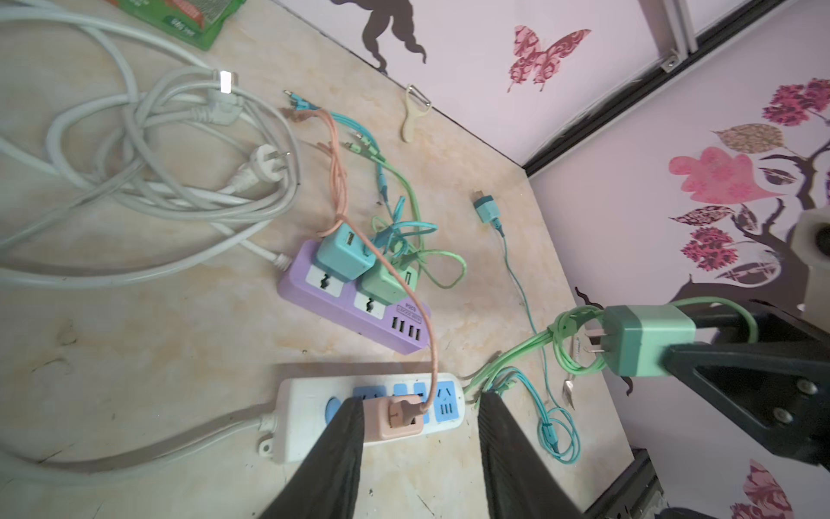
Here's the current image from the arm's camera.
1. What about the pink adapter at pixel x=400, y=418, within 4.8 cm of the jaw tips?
No.
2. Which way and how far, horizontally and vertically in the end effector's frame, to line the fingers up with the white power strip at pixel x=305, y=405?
Left by 8.3 cm, down by 10.7 cm.
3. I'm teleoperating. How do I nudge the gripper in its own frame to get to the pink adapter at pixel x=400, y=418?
Left by 1.1 cm, down by 9.6 cm, forward by 6.5 cm.
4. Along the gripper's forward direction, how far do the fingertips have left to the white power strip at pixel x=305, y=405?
8.3 cm.
